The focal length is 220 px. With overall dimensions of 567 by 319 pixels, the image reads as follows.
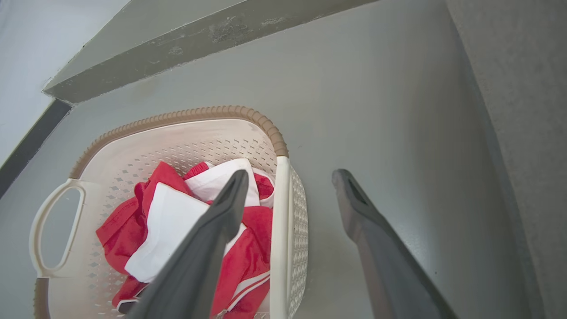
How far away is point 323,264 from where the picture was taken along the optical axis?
0.264 metres

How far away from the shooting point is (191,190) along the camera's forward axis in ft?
0.943

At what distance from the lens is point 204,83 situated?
451mm

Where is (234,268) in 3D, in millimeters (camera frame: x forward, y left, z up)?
(237, 56, -122)

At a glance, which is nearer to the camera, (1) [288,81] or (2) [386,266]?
(2) [386,266]

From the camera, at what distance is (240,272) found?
0.776 feet

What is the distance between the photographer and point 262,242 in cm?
25.6

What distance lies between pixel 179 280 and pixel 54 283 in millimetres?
301

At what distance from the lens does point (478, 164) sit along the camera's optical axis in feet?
0.775

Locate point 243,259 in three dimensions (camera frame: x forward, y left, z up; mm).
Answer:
(240, 45, -114)

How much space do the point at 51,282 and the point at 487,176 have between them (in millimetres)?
497

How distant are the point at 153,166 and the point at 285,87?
0.794ft

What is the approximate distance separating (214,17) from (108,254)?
409mm

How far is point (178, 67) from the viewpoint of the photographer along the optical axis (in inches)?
19.77

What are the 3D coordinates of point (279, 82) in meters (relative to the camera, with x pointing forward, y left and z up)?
(0.382, 0.009, 0.135)

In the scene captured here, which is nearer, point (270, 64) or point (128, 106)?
point (270, 64)

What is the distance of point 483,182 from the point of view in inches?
9.01

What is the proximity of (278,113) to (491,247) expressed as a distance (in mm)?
310

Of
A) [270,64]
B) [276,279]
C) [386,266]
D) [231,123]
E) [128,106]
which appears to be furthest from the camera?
[128,106]

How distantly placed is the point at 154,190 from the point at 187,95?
0.260 metres

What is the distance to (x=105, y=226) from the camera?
0.883ft

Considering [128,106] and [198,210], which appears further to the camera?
[128,106]

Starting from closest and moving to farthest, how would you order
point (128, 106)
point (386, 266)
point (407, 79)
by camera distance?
point (386, 266), point (407, 79), point (128, 106)
